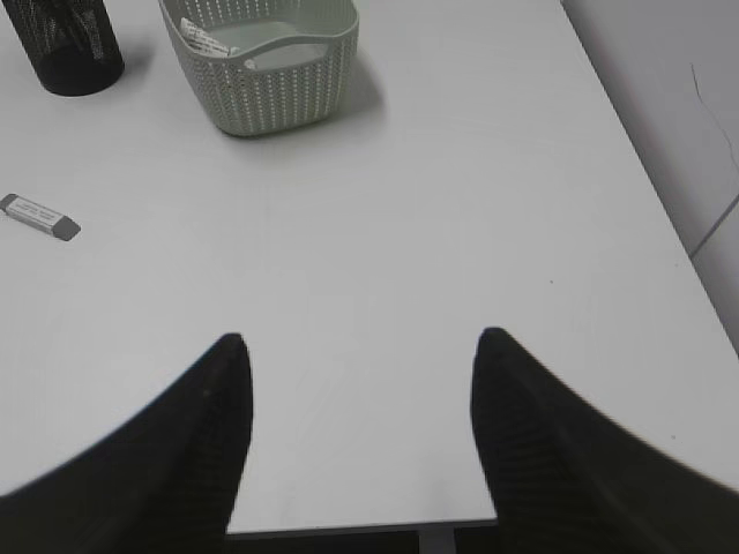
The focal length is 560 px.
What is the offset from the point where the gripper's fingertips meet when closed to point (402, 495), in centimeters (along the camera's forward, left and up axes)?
(19.9, -1.8, -11.0)

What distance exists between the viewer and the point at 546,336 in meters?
0.384

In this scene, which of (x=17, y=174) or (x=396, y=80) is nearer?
(x=17, y=174)

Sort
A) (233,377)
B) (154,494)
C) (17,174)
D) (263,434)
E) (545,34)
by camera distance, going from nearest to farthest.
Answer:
1. (154,494)
2. (233,377)
3. (263,434)
4. (17,174)
5. (545,34)

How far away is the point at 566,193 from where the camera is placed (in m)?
0.466

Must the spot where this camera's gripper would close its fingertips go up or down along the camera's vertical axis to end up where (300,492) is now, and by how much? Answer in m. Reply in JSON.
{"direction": "down", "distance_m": 0.107}

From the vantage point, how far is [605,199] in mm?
463

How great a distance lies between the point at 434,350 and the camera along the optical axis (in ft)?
1.230

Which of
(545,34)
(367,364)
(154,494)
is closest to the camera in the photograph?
(154,494)

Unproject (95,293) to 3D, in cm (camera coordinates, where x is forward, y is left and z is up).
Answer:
(39.5, 19.2, -2.6)

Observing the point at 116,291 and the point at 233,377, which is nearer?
the point at 233,377

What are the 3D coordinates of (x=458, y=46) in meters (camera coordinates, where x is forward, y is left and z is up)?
(0.587, -0.089, 0.216)

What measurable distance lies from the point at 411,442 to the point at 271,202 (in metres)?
0.218

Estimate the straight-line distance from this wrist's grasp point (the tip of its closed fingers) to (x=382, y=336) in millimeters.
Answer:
261

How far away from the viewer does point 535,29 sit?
60.7 centimetres

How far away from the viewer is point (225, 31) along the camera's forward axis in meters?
0.592

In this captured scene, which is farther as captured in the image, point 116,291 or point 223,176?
point 223,176

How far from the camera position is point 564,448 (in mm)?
77

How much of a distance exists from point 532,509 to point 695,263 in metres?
0.428

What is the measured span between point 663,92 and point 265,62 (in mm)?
333

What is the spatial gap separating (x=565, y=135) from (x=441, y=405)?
0.936 feet

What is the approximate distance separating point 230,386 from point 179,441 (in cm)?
2.2

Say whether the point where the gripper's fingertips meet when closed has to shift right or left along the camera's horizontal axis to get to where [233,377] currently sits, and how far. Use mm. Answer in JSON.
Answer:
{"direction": "left", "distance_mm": 24}

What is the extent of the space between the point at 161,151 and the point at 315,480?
0.307 m

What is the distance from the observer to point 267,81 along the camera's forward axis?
0.443m

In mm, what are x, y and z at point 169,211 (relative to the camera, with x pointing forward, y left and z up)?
(443, 158, 34)

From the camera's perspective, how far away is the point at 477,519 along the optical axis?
313 millimetres
